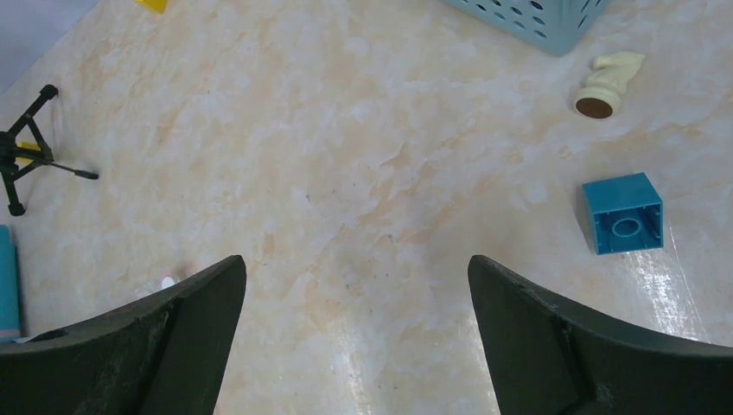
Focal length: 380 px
Is the separation between the spot at (160, 162) and the camera under 10 in? Reply YES or NO. NO
Find the real distance, not the image one, between the spot at (253, 115) and the spot at (315, 214). Around 5 in, point to point.
Please report the distance between the lens and the spot at (246, 181). Maybe 14 in.
The spot at (62, 245) or the spot at (357, 116): which one is farther away from the camera? I think the spot at (62, 245).
Which is more close to camera, the spot at (253, 115) or the spot at (681, 241)? The spot at (681, 241) is closer to the camera.
If you stretched a string from the spot at (681, 241) straight to the spot at (357, 116), how long would it be? Best guess: 9 in.
Work out how far the spot at (315, 214) is from the camera's viewpoint. Depth: 12 in.
